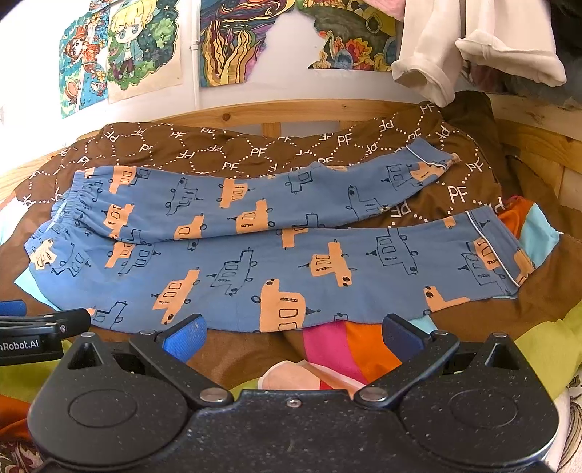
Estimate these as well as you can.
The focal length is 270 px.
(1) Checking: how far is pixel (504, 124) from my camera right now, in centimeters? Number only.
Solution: 42.2
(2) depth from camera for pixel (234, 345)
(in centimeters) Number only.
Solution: 22.3
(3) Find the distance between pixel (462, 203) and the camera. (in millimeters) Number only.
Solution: 318
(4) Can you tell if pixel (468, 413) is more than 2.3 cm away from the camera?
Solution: yes
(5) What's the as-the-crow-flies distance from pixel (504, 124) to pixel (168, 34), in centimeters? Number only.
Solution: 88.9
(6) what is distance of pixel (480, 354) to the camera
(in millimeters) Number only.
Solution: 65
